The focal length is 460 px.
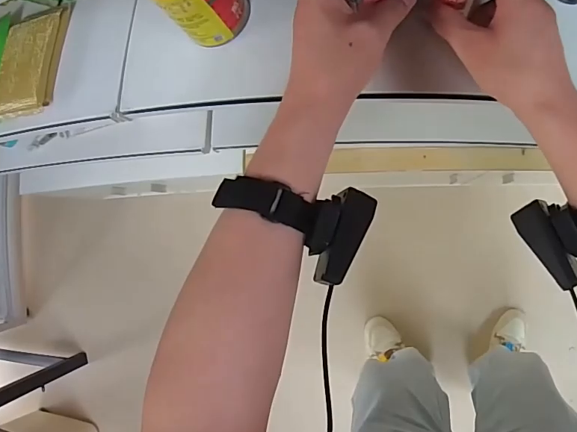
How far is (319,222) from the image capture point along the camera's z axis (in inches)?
12.72

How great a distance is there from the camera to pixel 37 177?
960 mm

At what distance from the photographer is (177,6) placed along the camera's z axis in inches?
13.40

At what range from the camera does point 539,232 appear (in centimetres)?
29.5

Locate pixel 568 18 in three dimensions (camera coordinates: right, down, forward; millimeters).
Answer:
(262, -208, 368)

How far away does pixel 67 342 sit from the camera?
4.894 ft

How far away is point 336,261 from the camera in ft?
1.066

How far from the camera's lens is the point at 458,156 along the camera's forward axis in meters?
0.750

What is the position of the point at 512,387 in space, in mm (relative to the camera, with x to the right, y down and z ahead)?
(381, 305, 700)

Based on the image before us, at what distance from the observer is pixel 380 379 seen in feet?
2.527

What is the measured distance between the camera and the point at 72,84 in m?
0.472

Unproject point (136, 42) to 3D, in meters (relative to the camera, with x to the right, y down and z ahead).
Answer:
(-0.175, -0.182, 0.456)
